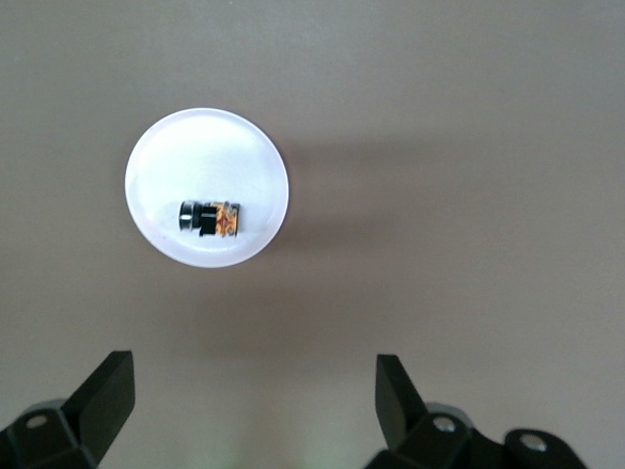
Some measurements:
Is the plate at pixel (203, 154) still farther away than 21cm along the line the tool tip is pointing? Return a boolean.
true
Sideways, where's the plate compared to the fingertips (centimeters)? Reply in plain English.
8.0cm left, more or less.
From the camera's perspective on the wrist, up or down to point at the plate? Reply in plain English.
Nudge it up.
